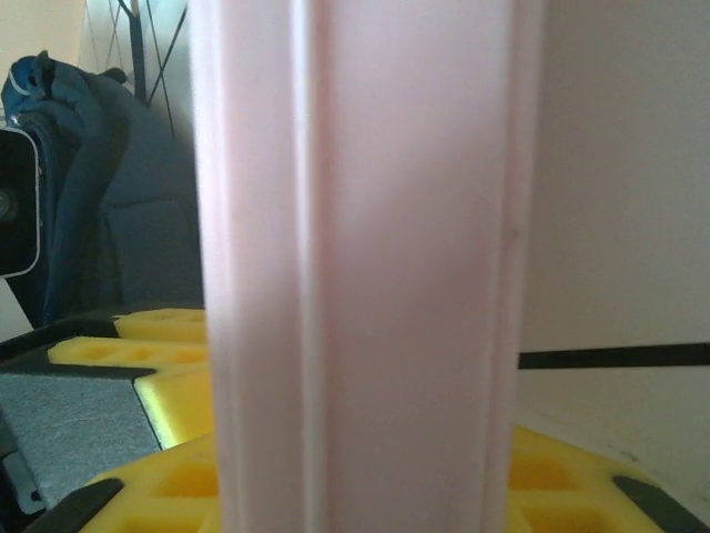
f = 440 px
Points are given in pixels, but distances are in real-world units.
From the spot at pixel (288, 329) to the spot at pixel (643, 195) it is 7 centimetres.
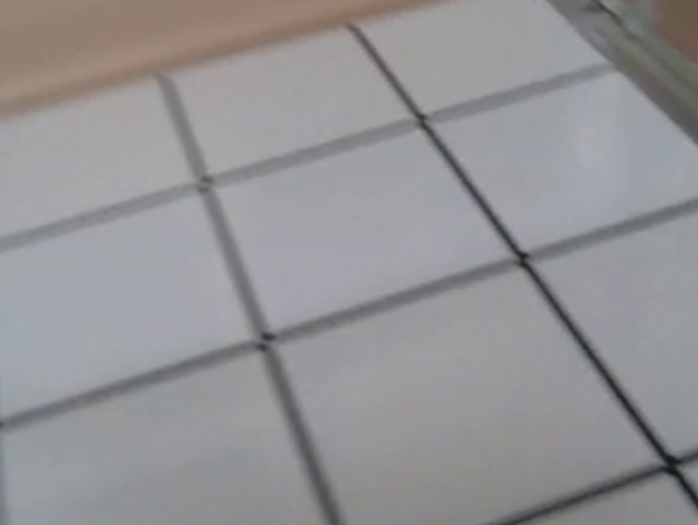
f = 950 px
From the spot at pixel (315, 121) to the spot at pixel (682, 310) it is 19 centimetres.
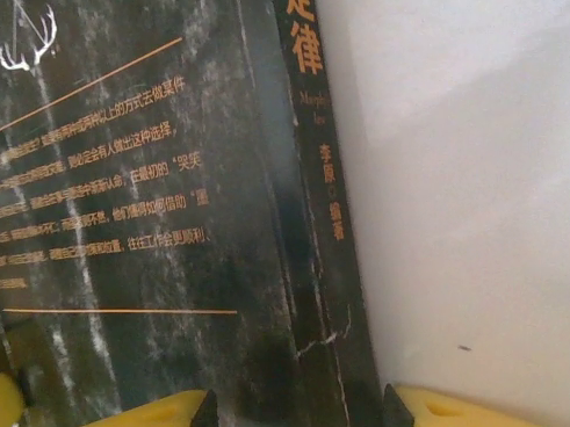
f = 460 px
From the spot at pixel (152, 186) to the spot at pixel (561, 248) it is 8 centimetres.
